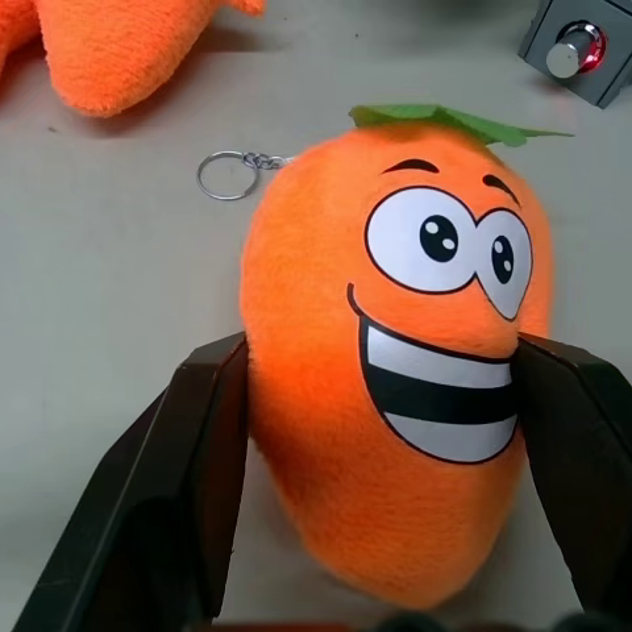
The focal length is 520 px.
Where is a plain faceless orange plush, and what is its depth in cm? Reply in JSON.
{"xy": [398, 257], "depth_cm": 9.2}
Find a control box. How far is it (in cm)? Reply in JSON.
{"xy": [591, 45], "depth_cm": 17.3}
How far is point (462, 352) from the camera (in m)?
0.09
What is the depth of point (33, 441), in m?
0.11
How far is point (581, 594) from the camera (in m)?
0.07
